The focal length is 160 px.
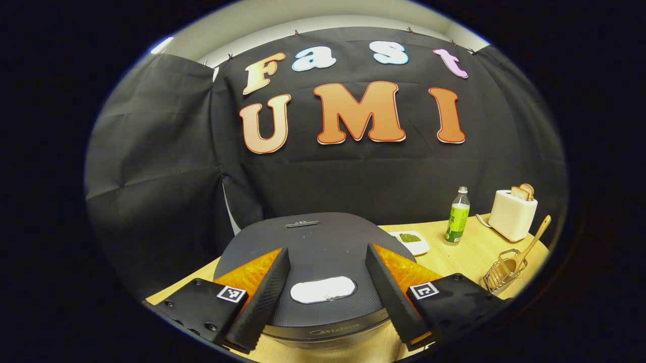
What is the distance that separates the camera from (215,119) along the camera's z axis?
0.78 metres

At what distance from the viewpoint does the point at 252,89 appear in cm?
68.1

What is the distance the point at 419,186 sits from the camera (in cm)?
55.3

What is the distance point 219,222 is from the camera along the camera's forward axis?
0.83 metres

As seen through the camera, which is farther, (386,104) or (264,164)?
(264,164)

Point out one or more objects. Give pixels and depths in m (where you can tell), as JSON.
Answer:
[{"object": "green bottle", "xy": [456, 217], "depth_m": 0.357}, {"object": "wooden spoon", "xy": [530, 242]}, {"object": "wire chopstick holder", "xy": [500, 273]}, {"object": "dark rice cooker", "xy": [312, 242], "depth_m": 0.195}]

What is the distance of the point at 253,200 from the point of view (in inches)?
37.62

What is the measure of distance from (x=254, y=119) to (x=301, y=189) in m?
0.48

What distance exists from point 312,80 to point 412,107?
1.478ft

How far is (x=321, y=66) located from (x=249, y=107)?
1.452ft

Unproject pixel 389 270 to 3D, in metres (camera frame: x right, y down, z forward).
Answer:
(0.049, 0.073, 0.097)

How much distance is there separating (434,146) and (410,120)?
0.15m

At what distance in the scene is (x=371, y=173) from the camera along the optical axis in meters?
0.60

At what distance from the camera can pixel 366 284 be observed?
111mm

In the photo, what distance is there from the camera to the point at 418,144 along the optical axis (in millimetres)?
522

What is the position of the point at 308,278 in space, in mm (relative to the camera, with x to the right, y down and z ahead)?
(-15, 99, 126)

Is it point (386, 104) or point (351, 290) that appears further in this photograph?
point (386, 104)

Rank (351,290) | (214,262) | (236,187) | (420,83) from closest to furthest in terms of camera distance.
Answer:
(351,290), (214,262), (420,83), (236,187)
